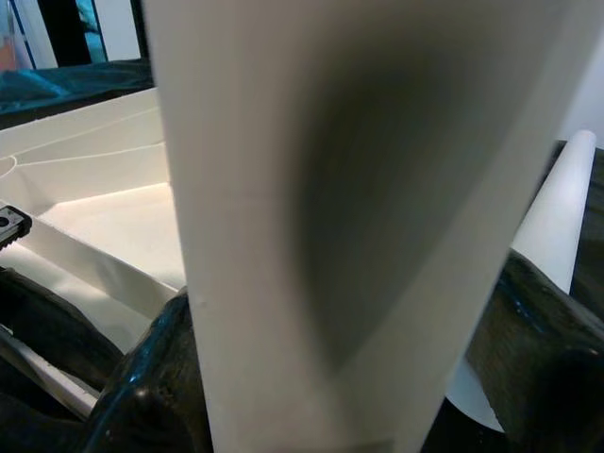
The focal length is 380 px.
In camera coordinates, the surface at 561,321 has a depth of 61 mm.
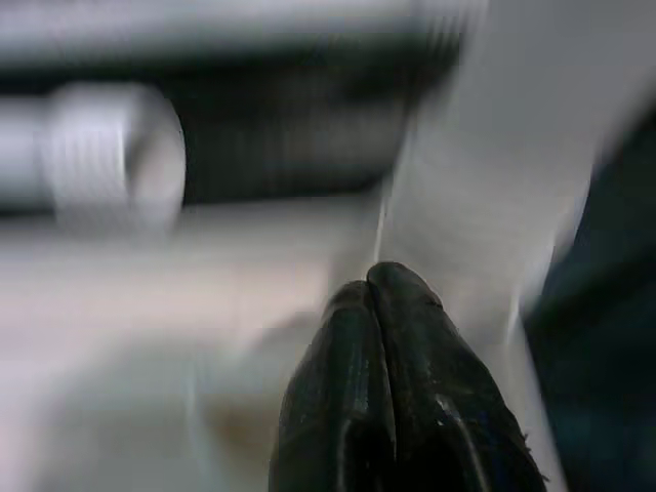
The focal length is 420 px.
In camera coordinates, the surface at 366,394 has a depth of 59 mm.
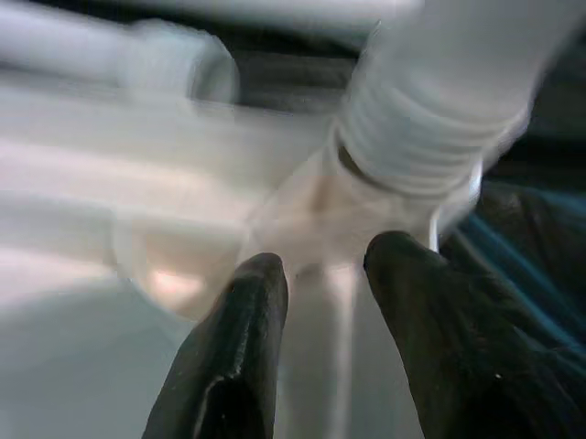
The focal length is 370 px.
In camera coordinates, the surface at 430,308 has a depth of 69 mm.
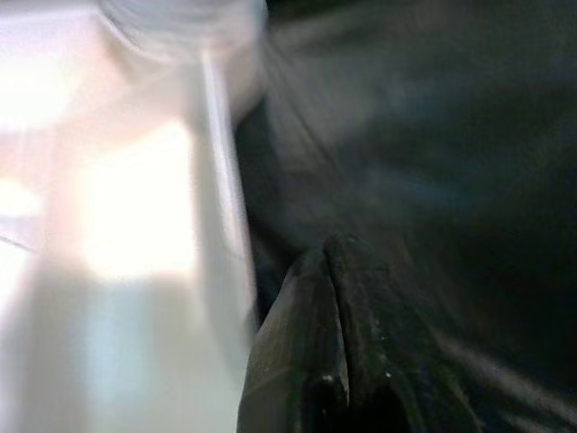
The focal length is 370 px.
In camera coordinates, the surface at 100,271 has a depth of 146 mm.
